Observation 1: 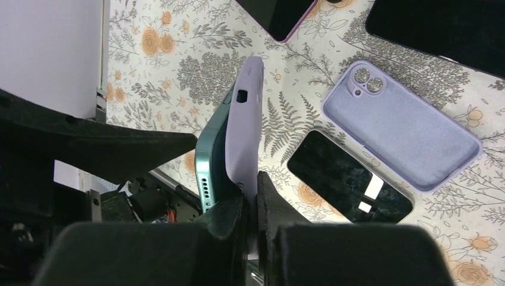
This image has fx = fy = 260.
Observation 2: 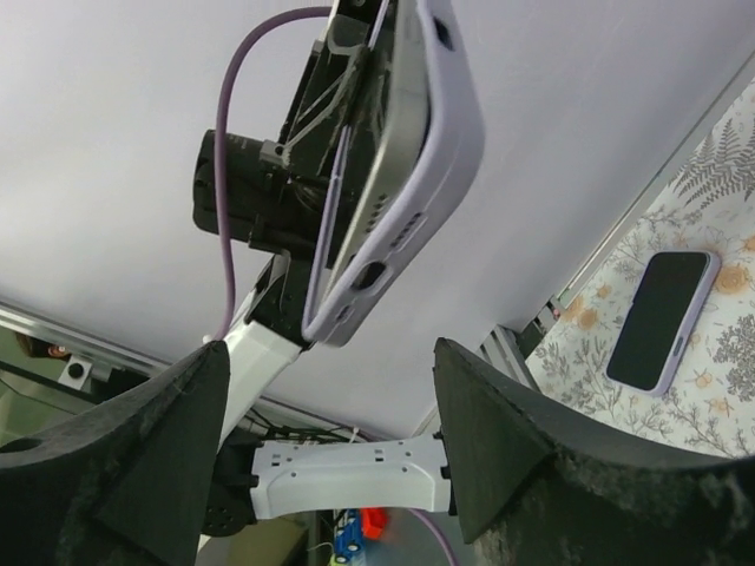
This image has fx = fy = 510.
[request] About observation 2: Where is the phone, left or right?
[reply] right
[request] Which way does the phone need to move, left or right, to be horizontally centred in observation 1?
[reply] left
